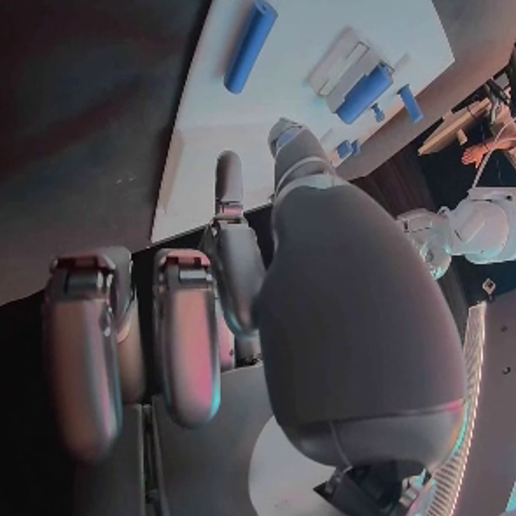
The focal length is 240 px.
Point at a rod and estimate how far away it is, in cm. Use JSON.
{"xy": [251, 46], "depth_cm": 11.5}
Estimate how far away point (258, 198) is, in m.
0.415
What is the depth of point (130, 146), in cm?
15.6
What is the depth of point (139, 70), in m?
0.112
